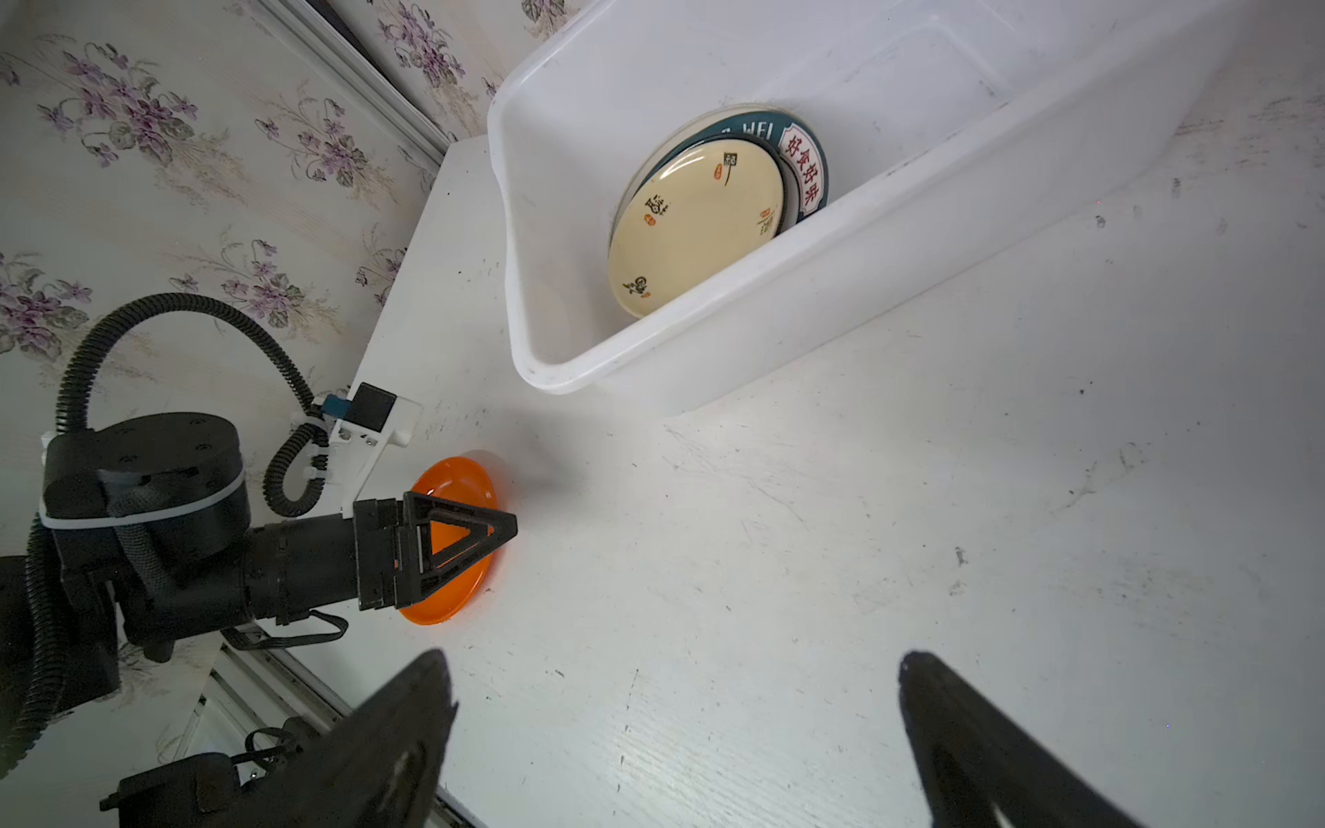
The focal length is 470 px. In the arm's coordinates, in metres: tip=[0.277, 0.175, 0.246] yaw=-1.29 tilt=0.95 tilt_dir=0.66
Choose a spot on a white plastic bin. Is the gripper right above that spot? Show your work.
White plastic bin: pixel (716, 359)
Going straight down, the gripper lands at: (843, 631)
Error right in the image ≈ -0.047 m
Error up in the image ≈ 0.156 m
Image right, in the arm's axes = (cos(yaw), sin(yaw)) = (cos(-1.29), sin(-1.29)) = (0.277, -0.961)
Image up, in the arm's axes = (-sin(yaw), cos(yaw)) = (0.961, 0.277)
Move = error right * image right + error up * image up = -0.047 * (0.277, -0.961) + 0.156 * (0.961, 0.277) = (0.137, 0.088) m
Goal = tip + move = (0.277, 0.175) + (0.137, 0.088) = (0.414, 0.263) m
Length of the move = sqrt(0.137^2 + 0.088^2) = 0.163 m
Lined up (within 0.02 m)? 0.163 >= 0.02, so no
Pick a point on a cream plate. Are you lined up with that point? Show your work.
Cream plate: pixel (695, 230)
Going straight down, the gripper lands at: (843, 631)
Error right in the image ≈ -0.068 m
Error up in the image ≈ 0.285 m
Image right, in the arm's axes = (cos(yaw), sin(yaw)) = (cos(-1.29), sin(-1.29)) = (0.277, -0.961)
Image up, in the arm's axes = (-sin(yaw), cos(yaw)) = (0.961, 0.277)
Move = error right * image right + error up * image up = -0.068 * (0.277, -0.961) + 0.285 * (0.961, 0.277) = (0.255, 0.144) m
Goal = tip + move = (0.277, 0.175) + (0.255, 0.144) = (0.532, 0.319) m
Length of the move = sqrt(0.255^2 + 0.144^2) = 0.293 m
Lined up (within 0.02 m)? 0.293 >= 0.02, so no
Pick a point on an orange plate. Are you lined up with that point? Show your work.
Orange plate: pixel (459, 480)
Going straight down, the gripper lands at: (843, 631)
Error right in the image ≈ -0.349 m
Error up in the image ≈ 0.129 m
Image right, in the arm's axes = (cos(yaw), sin(yaw)) = (cos(-1.29), sin(-1.29)) = (0.277, -0.961)
Image up, in the arm's axes = (-sin(yaw), cos(yaw)) = (0.961, 0.277)
Move = error right * image right + error up * image up = -0.349 * (0.277, -0.961) + 0.129 * (0.961, 0.277) = (0.027, 0.371) m
Goal = tip + move = (0.277, 0.175) + (0.027, 0.371) = (0.304, 0.546) m
Length of the move = sqrt(0.027^2 + 0.371^2) = 0.372 m
Lined up (within 0.02 m)? 0.372 >= 0.02, so no
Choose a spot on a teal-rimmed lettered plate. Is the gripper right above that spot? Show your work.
Teal-rimmed lettered plate: pixel (802, 154)
Going straight down, the gripper lands at: (843, 631)
Error right in the image ≈ 0.024 m, after correcting for the viewing angle (in raw pixels, the point is left of the landing spot)
Error up in the image ≈ 0.303 m
Image right, in the arm's axes = (cos(yaw), sin(yaw)) = (cos(-1.29), sin(-1.29)) = (0.277, -0.961)
Image up, in the arm's axes = (-sin(yaw), cos(yaw)) = (0.961, 0.277)
Move = error right * image right + error up * image up = 0.024 * (0.277, -0.961) + 0.303 * (0.961, 0.277) = (0.298, 0.061) m
Goal = tip + move = (0.277, 0.175) + (0.298, 0.061) = (0.575, 0.236) m
Length of the move = sqrt(0.298^2 + 0.061^2) = 0.304 m
Lined up (within 0.02 m)? 0.304 >= 0.02, so no
